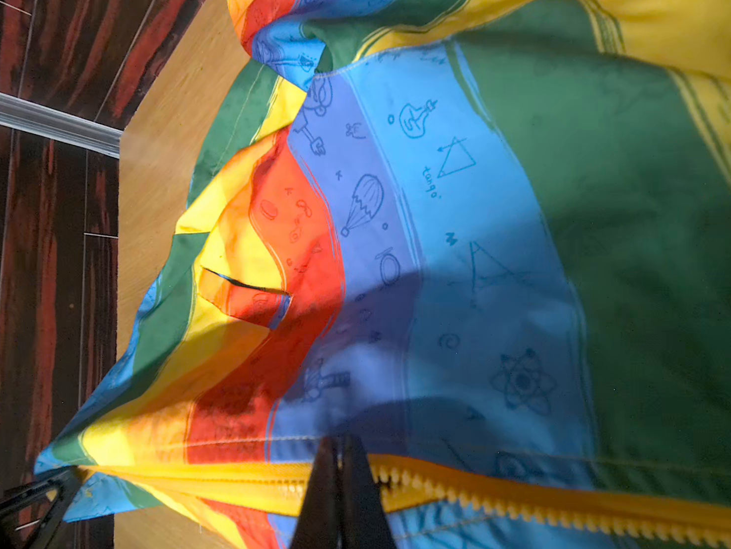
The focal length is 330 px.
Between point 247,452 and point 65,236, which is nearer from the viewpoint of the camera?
point 247,452

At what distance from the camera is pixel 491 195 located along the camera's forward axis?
0.130 meters

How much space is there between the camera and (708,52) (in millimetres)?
104

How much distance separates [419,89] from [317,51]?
0.090 meters

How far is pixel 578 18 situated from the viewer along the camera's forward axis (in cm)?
11.9

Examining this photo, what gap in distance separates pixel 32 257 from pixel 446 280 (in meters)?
0.742

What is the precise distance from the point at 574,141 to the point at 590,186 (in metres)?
0.014

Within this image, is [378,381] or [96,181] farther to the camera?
[96,181]

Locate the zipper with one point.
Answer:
(522, 500)

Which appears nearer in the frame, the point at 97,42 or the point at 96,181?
the point at 97,42

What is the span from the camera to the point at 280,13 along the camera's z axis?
237 millimetres

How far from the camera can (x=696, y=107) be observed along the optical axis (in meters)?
0.098

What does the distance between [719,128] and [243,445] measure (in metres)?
0.177

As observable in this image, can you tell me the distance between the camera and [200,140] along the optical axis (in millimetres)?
392

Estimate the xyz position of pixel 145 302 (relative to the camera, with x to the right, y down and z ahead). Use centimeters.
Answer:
(-20.3, 2.4, 29.0)

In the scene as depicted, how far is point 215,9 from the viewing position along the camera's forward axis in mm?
382

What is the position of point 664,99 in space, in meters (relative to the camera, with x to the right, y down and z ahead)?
(0.084, -0.047, 0.101)

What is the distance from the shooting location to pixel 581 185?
110mm
